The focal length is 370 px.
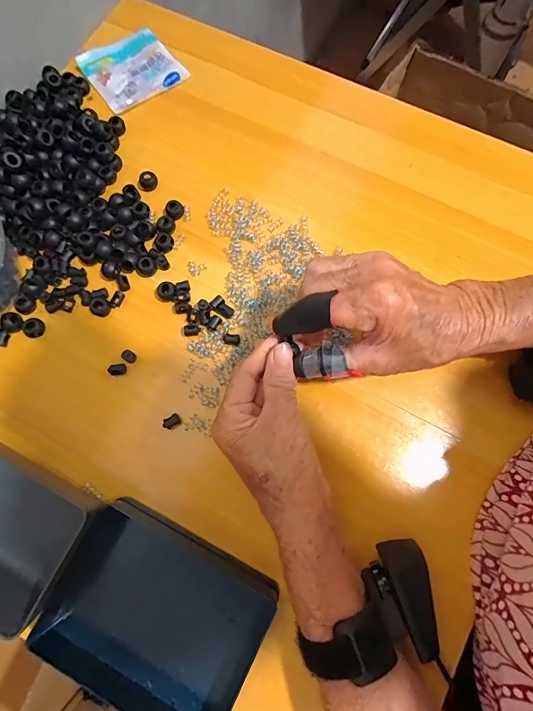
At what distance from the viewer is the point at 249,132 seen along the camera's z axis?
394mm

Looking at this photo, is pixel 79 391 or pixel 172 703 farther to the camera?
pixel 79 391

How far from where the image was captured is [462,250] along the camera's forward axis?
35.3 cm

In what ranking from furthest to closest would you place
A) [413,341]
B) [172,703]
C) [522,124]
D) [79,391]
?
[522,124] → [79,391] → [172,703] → [413,341]

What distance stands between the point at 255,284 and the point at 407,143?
221 mm

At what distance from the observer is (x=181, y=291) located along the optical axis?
0.34 metres

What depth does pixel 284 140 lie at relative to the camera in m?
0.39

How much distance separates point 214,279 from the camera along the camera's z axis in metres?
0.35

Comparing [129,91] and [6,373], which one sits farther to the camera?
[129,91]

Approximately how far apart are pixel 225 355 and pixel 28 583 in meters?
0.23

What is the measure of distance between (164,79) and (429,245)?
339 millimetres

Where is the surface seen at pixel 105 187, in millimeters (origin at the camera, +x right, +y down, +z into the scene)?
(-164, -171, 381)

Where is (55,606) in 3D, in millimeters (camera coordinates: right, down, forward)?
(-163, 194, 289)

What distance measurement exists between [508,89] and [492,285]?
0.65m

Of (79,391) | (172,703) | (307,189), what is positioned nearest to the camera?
(172,703)

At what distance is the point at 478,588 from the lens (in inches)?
10.98

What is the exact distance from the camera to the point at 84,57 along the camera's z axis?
42.0 centimetres

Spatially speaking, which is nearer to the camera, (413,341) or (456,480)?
(413,341)

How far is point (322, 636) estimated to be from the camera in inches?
8.67

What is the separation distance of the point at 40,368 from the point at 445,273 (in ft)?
1.26

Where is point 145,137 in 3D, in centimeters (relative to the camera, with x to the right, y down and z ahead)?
(-12.8, -22.9, 39.4)

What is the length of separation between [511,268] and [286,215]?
0.713 ft

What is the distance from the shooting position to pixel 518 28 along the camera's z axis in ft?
2.73
